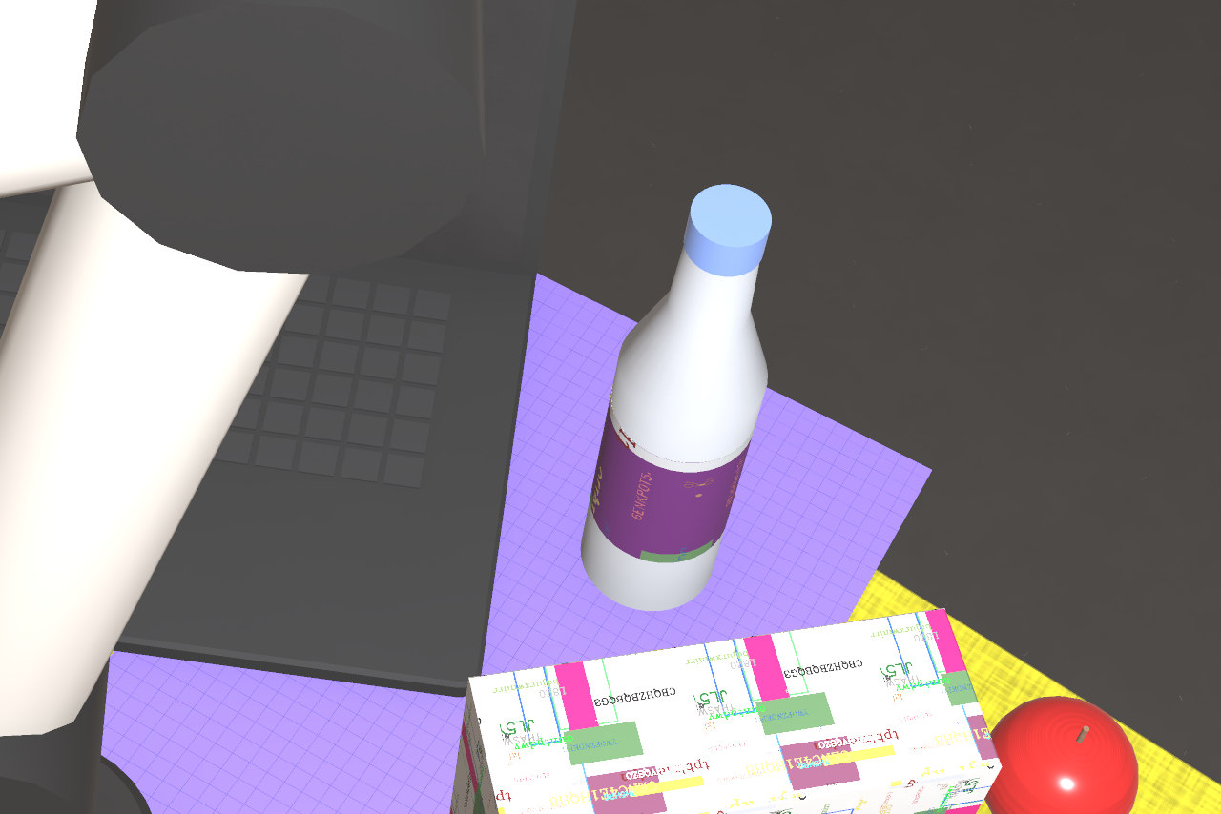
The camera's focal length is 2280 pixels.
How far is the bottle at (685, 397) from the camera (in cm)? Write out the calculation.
Actual span ≈ 5.8 cm
Endpoints: (614, 377), (756, 417)
Span in pixels = sqrt((756 - 614)^2 + (417 - 377)^2) = 148 px
Distance from the camera = focal length * actual span / span in pixels = 2280 * 5.8 / 148 = 89.4 cm
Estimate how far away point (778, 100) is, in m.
2.081
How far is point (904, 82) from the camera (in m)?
2.114
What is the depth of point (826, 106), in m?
2.084
